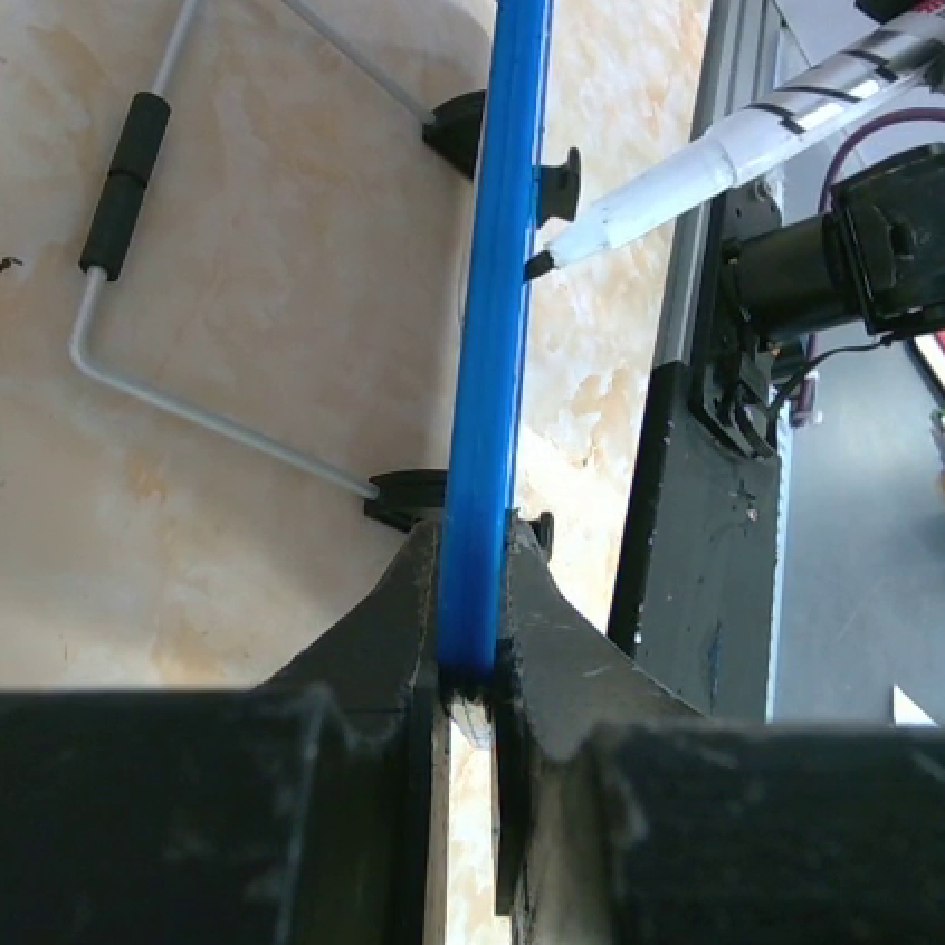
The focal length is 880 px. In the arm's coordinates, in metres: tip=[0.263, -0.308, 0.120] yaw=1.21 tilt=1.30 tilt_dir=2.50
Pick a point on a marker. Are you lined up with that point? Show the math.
Marker: at (885, 61)
Spot straight below the gripper: (175, 596)
Gap right in the image ≈ 0.006 m
Gap up in the image ≈ 0.058 m
Image right, in the arm's axes = (cos(yaw), sin(yaw)) = (cos(1.21), sin(1.21)) = (0.353, 0.936)
Image up, in the arm's axes = (-sin(yaw), cos(yaw)) = (-0.936, 0.353)
Move = gap right · image right + gap up · image up = 0.006 · (0.353, 0.936) + 0.058 · (-0.936, 0.353) = (-0.052, 0.026) m
Goal = tip + move = (0.263, -0.308) + (-0.052, 0.026) = (0.211, -0.282) m
Length of the move = √((-0.052)² + 0.026²) = 0.058 m
Lined up (within 0.02 m)? 0.058 ≥ 0.02, so no
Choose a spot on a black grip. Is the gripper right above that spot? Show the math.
Black grip: at (130, 170)
Spot straight below the gripper: (175, 596)
Gap right in the image ≈ -0.030 m
Gap up in the image ≈ 0.106 m
Image right, in the arm's axes = (cos(yaw), sin(yaw)) = (cos(1.21), sin(1.21)) = (0.353, 0.936)
Image up, in the arm's axes = (-sin(yaw), cos(yaw)) = (-0.936, 0.353)
Move = gap right · image right + gap up · image up = -0.030 · (0.353, 0.936) + 0.106 · (-0.936, 0.353) = (-0.110, 0.009) m
Goal = tip + move = (0.263, -0.308) + (-0.110, 0.009) = (0.153, -0.299) m
Length of the move = √((-0.110)² + 0.009²) = 0.110 m
Lined up (within 0.02 m)? 0.110 ≥ 0.02, so no
